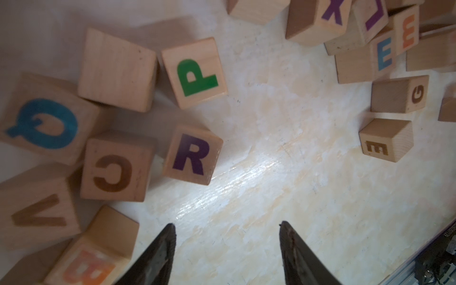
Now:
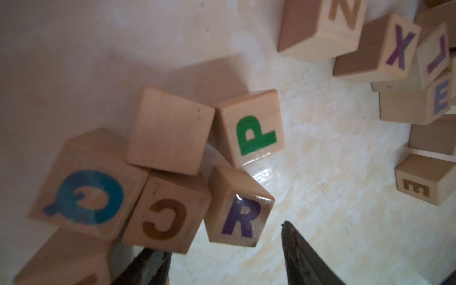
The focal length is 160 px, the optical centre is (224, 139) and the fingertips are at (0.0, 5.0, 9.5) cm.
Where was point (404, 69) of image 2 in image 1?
[341, 24]
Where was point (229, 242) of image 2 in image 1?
[182, 178]
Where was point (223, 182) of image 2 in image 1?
[175, 126]
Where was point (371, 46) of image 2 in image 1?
[308, 3]
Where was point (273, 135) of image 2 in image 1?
[214, 79]
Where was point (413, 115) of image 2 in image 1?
[362, 73]
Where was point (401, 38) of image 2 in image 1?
out of view
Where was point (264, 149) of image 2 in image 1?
[207, 91]
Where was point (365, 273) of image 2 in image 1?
[338, 234]
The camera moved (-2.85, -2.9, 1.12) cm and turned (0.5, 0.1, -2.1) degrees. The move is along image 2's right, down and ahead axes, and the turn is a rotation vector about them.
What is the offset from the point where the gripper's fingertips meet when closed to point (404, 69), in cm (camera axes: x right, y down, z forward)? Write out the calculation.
In image 1: (341, 24)
Lens distortion: small
Without the rotation = (341, 24) rotated by (-0.5, -0.1, 2.1) degrees = (344, 31)
Shift in x = 344 − 404 = -60 px
Pixels from centre = 344 − 224 = 120 px
Depth = (focal length × move right − pixels from centre × move ahead) ÷ shift = (160 × (-2.85) − 120 × 1.12) ÷ (-60) = (-456 − 134.4) ÷ (-60) = -590.4 ÷ (-60) = 9.8 cm
Right of the camera ≈ 11.1 cm
Down from the camera ≈ -4.1 cm
Offset = (right, down, depth) − fingertips = (11.1, -4.1, 9.8) − (0.0, 5.0, 9.5) = (11.1, -9.1, 0.3) cm
Is that point where the fingertips would close? no
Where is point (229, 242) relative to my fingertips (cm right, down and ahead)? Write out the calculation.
In image 1: (182, 178)
Lens distortion: small
Without the rotation = (182, 178) rotated by (-0.5, -0.1, 2.1) degrees = (180, 178)
Shift in y = 178 − 242 = -64 px
Pixels from centre = 178 − 139 = 39 px
Depth = (focal length × move down − pixels from centre × move ahead) ÷ shift = (160 × (-2.9) − 39 × 1.12) ÷ (-64) = (-464 − 43.68) ÷ (-64) = -507.68 ÷ (-64) = 7.9 cm
Right of the camera ≈ 0.2 cm
Down from the camera ≈ 4.8 cm
Offset = (right, down, depth) − fingertips = (0.2, 4.8, 7.9) − (0.0, 5.0, 9.5) = (0.2, -0.2, -1.6) cm
Is that point where the fingertips would close? yes
